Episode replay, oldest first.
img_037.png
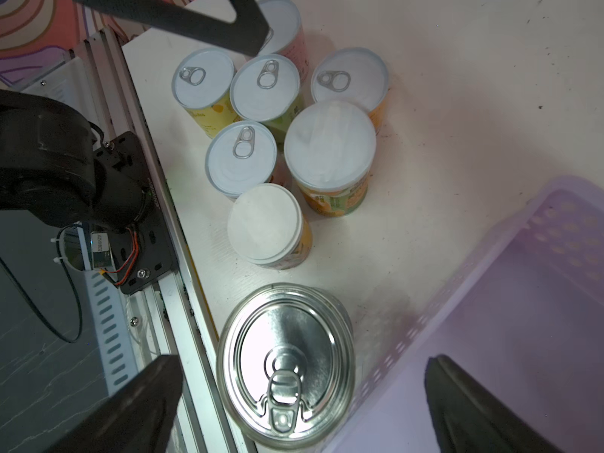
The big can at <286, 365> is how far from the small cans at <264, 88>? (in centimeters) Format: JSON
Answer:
{"estimate_cm": 24.0}
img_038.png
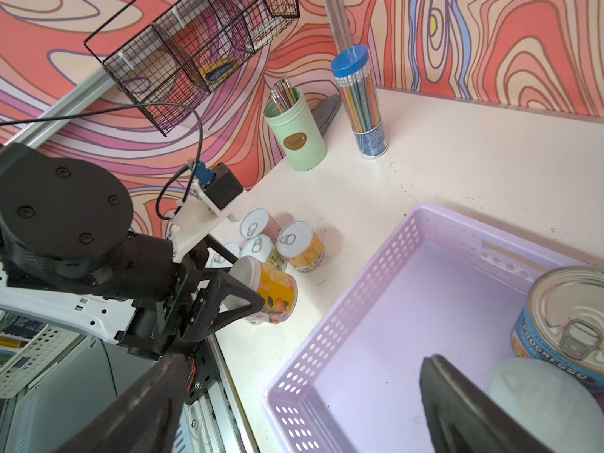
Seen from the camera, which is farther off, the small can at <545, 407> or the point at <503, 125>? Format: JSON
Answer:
{"estimate": "point at <503, 125>"}
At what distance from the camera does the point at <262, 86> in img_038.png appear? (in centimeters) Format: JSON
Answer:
{"estimate_cm": 70.1}
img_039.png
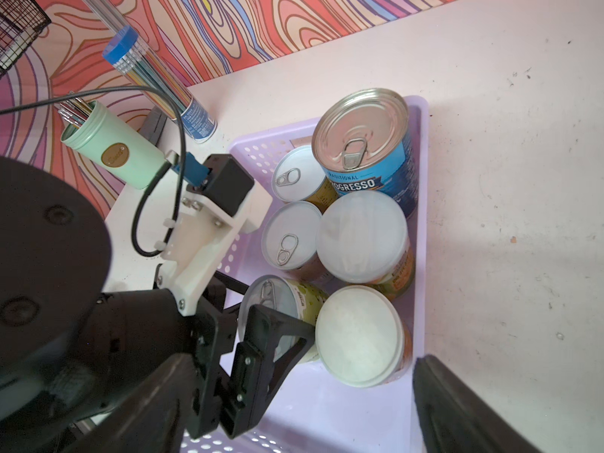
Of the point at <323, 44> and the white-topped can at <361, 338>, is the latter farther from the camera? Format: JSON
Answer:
{"estimate": false}
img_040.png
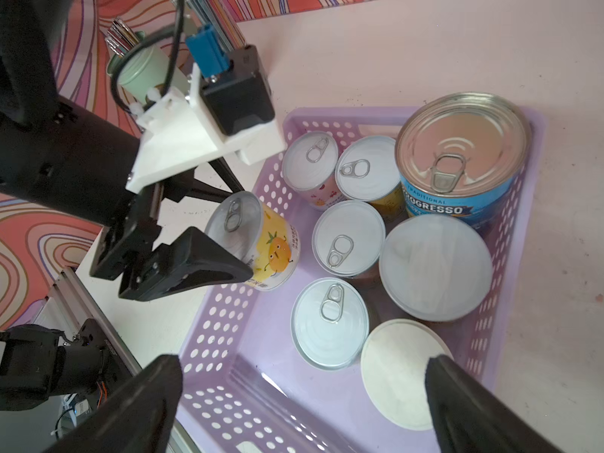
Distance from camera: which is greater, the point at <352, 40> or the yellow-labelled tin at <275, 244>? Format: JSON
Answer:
{"estimate": "point at <352, 40>"}
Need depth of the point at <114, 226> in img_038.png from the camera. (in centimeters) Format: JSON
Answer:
{"estimate_cm": 17.0}
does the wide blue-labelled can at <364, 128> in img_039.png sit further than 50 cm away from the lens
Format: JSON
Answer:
{"estimate": false}
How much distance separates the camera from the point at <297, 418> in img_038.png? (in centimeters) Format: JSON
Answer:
{"estimate_cm": 33.6}
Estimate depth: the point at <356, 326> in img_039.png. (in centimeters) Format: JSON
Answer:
{"estimate_cm": 19.2}
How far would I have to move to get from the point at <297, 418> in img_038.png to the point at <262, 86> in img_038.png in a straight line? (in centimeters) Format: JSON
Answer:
{"estimate_cm": 70.7}
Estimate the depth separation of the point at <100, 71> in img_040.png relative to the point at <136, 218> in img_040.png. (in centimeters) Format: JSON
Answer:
{"estimate_cm": 42.9}
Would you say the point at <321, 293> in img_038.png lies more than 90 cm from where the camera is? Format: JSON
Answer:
{"estimate": false}
